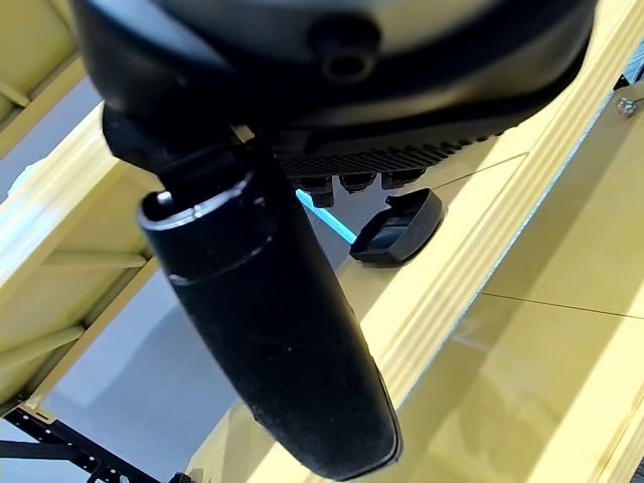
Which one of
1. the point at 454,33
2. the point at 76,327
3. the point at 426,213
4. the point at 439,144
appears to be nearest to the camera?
the point at 454,33

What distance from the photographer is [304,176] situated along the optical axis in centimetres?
8.1

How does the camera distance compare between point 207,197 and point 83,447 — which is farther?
point 83,447

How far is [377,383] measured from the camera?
0.269ft

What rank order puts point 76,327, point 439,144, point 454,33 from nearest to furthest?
point 454,33 < point 439,144 < point 76,327

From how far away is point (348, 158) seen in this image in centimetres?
7.1

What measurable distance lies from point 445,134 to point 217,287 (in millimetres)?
55

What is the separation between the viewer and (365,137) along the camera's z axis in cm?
6.1

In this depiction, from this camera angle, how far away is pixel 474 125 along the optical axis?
0.06m

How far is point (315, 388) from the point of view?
7.2 centimetres

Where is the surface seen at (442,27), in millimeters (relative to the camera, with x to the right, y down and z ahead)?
(18, -32, 44)

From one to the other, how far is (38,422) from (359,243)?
81.3cm

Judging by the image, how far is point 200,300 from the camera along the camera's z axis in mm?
62

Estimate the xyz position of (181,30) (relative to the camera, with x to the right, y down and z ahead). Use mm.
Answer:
(-20, -31, 44)

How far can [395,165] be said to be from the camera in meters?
0.08

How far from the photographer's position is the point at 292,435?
77 millimetres

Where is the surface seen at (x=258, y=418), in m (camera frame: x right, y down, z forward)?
(-0.015, 0.042, 0.076)

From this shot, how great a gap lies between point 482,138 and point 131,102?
6.9 cm

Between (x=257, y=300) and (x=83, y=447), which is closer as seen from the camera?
(x=257, y=300)

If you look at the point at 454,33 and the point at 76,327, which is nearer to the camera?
the point at 454,33

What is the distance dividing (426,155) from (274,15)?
0.143ft

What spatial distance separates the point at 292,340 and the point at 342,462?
0.145ft

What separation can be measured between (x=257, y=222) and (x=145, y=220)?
0.02 meters
